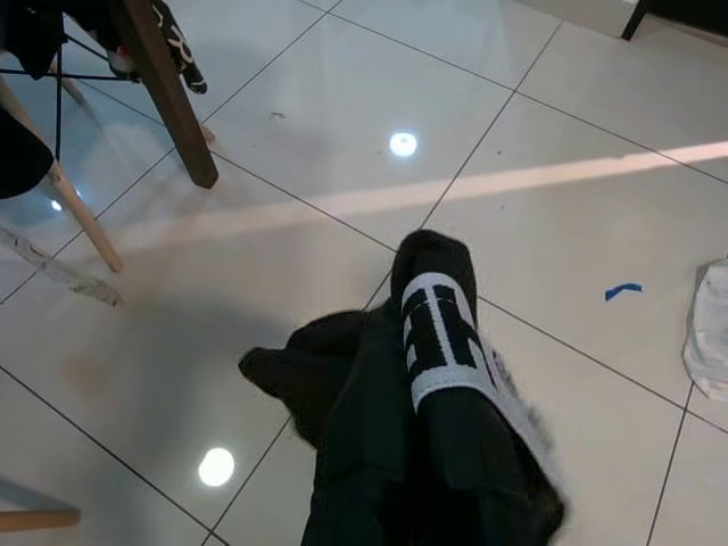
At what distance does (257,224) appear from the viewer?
924 millimetres

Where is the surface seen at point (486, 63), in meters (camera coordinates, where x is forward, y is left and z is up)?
(1.169, -0.297, 0.532)

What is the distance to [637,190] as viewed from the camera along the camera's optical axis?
3.298 feet

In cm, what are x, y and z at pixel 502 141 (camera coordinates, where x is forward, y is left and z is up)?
(104.9, -30.3, 29.8)

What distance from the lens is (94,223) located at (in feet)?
2.571

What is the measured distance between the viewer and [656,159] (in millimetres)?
1046

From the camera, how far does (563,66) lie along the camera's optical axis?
117.5 centimetres

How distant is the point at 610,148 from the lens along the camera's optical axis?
1.055 meters

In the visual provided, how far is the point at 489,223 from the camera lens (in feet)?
3.109

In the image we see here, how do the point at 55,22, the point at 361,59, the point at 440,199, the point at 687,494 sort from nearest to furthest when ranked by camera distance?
the point at 55,22 < the point at 687,494 < the point at 440,199 < the point at 361,59

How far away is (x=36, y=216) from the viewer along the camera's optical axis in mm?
898

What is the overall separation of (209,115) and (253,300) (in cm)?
47.9

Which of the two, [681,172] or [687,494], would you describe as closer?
[687,494]

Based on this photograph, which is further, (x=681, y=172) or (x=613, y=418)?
(x=681, y=172)

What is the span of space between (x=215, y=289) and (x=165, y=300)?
91 mm

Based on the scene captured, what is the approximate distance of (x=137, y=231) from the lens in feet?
2.956

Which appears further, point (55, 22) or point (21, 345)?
point (21, 345)

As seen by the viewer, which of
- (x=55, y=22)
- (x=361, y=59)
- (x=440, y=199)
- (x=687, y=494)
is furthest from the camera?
(x=361, y=59)

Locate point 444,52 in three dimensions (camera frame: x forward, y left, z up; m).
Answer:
(1.178, -0.192, 0.563)

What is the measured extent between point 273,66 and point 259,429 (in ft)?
2.806

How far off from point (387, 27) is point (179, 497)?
1.172 m

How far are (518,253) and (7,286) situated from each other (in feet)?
3.153
